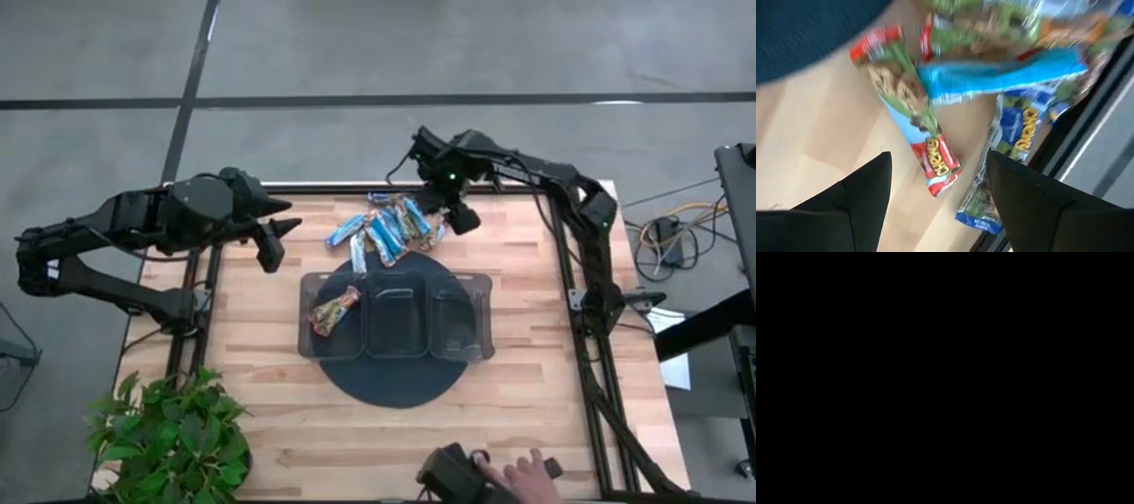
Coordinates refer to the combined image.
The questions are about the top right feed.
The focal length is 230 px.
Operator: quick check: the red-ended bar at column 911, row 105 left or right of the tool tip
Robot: left
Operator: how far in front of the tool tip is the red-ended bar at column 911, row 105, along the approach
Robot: about 6.1 centimeters
